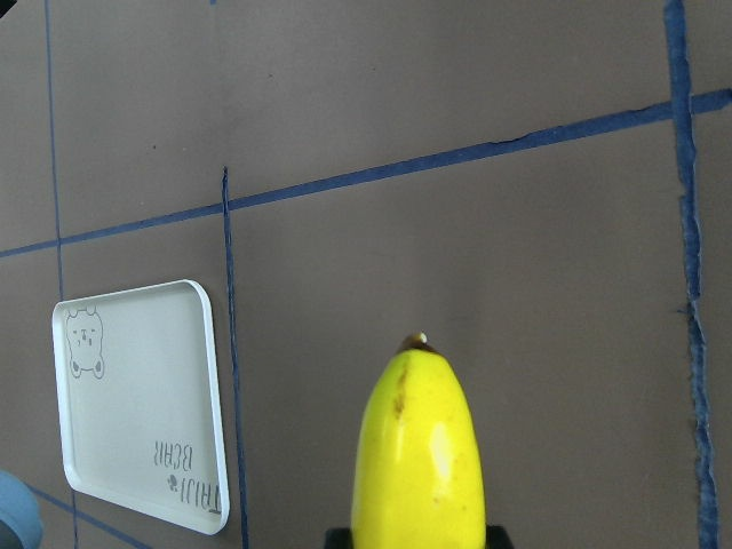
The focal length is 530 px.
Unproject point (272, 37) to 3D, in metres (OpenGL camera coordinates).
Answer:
(-0.087, 0.217, -0.487)

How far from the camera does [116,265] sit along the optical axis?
2.234ft

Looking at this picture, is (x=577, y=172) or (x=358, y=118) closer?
(x=577, y=172)

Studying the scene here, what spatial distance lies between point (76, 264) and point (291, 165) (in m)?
0.449

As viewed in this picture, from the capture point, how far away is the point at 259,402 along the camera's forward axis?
1.688 ft

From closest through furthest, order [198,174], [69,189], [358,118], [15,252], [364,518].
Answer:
[364,518] → [358,118] → [198,174] → [69,189] → [15,252]

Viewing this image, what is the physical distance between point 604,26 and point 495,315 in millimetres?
188

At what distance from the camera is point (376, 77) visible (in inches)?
16.30

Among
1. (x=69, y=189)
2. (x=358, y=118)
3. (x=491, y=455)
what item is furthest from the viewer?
(x=69, y=189)

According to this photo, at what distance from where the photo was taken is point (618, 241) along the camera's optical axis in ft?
1.018

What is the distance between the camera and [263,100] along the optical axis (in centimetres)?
49.6

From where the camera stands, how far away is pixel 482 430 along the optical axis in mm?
367

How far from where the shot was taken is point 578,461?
1.075 ft

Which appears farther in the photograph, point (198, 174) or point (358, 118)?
point (198, 174)

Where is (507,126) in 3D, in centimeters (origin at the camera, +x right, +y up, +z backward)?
(9.2, 9.7, -35.0)

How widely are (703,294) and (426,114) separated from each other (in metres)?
0.215

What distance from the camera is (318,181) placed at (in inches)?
17.98

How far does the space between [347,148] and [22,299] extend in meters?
0.732

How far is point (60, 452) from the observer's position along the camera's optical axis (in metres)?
0.803

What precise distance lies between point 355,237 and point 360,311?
2.41 inches

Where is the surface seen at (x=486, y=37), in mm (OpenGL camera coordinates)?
(80, 159, -357)

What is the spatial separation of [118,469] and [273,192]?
45.1cm
